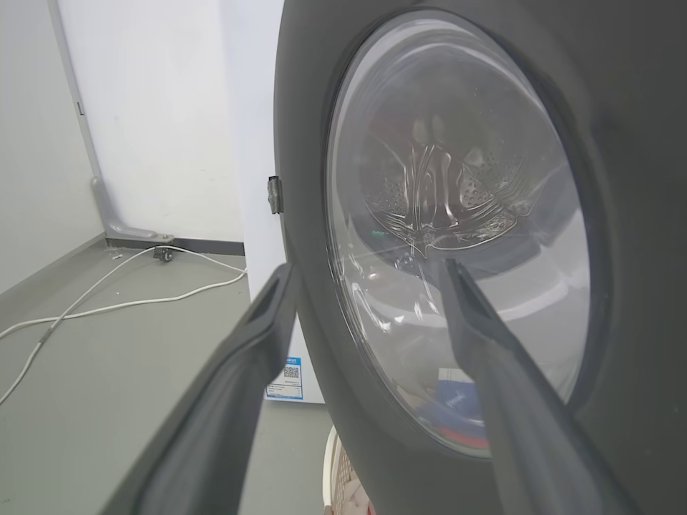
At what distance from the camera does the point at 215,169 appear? about 111.4cm
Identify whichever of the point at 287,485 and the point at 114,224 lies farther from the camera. the point at 114,224
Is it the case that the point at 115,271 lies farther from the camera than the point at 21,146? yep
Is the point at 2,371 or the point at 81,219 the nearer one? the point at 2,371
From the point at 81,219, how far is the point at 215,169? about 43.6cm
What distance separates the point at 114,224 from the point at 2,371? about 54.7cm
